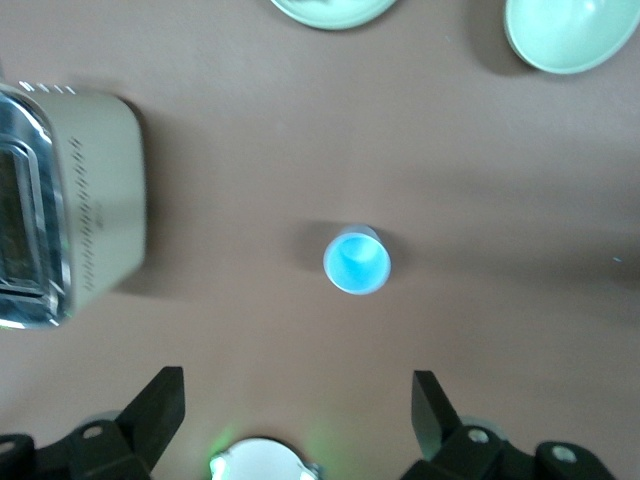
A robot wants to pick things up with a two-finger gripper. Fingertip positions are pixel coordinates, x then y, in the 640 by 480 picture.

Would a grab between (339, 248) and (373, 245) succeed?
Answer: No

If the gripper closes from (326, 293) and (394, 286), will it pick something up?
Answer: No

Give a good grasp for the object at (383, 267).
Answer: [[324, 251], [389, 248]]

